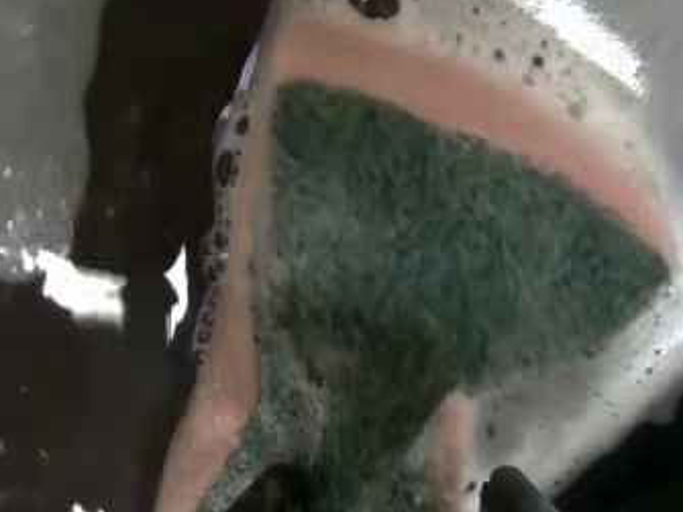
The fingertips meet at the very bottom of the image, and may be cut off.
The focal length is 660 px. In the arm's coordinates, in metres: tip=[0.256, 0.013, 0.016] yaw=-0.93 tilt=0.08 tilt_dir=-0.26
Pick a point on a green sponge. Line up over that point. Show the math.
Green sponge: pixel (447, 272)
Where the gripper would land: (381, 424)
Gap right in the picture ≈ 0.010 m
Gap up in the picture ≈ 0.028 m
Picture right, in the arm's axes = (cos(yaw), sin(yaw)) = (cos(-0.93), sin(-0.93)) = (0.598, -0.802)
Picture up, in the arm's axes = (-sin(yaw), cos(yaw)) = (0.802, 0.598)
Move = gap right * picture right + gap up * picture up = 0.010 * (0.598, -0.802) + 0.028 * (0.802, 0.598) = (0.028, 0.009) m
Goal = tip + move = (0.256, 0.013) + (0.028, 0.009) = (0.284, 0.022) m
Length of the move = sqrt(0.028^2 + 0.009^2) = 0.029 m
Already lined up (within 0.02 m)? 0.029 >= 0.02, so no
